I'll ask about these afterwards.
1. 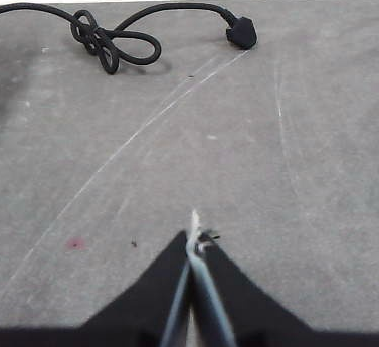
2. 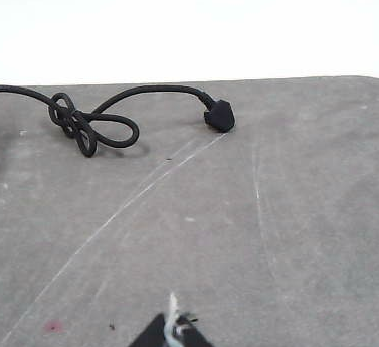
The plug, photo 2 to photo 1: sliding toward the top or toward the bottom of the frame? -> toward the top
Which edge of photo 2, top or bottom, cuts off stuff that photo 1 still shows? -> bottom
